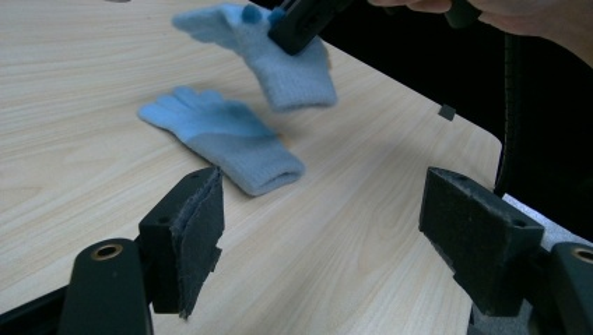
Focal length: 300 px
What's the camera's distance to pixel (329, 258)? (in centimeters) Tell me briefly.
The camera is separated from pixel (329, 258) by 19.1cm.
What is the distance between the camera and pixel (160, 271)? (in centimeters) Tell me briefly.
From the viewpoint of this photo, pixel (160, 271) is 6.8cm away.
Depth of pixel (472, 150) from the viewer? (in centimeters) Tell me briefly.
The distance from the camera to pixel (472, 150) is 37.0cm.
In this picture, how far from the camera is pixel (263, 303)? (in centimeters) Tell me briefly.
Pixel (263, 303) lies at roughly 15.8cm from the camera.
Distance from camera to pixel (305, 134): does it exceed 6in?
Yes.
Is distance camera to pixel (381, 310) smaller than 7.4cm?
No.
